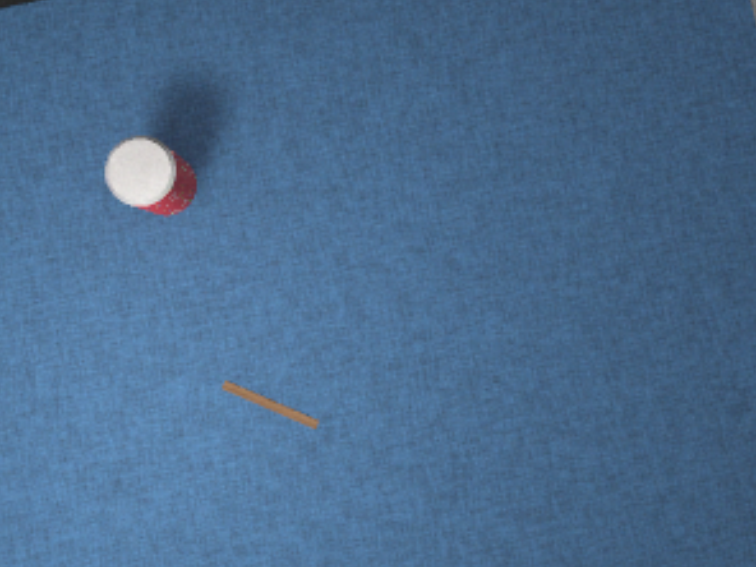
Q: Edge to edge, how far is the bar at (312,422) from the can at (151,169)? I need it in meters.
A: 0.187 m.
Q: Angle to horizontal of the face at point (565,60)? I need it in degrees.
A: 0 deg.
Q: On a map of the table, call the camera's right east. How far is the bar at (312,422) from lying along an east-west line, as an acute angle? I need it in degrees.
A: 23 deg.
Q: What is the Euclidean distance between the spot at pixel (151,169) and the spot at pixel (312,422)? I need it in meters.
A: 0.317 m.
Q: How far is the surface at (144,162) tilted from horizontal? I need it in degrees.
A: 0 deg.
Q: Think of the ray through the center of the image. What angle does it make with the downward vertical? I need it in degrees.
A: 5 deg.
